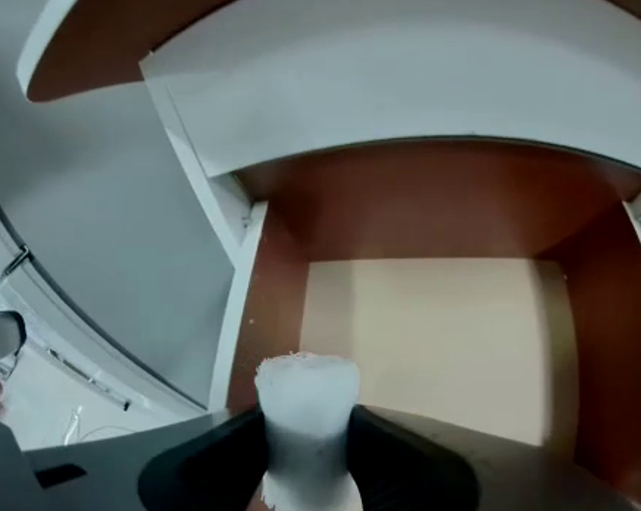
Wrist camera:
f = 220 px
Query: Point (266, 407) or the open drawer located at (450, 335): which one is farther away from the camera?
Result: The open drawer located at (450, 335)
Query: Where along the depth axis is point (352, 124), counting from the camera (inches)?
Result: Roughly 3.8 inches
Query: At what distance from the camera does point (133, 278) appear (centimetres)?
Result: Roughly 39.6 centimetres
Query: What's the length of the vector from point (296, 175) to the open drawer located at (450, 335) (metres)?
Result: Roughly 0.174 metres
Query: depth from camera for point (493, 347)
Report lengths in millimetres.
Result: Roughly 156 millimetres
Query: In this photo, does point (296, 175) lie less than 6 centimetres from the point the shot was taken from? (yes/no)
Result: No
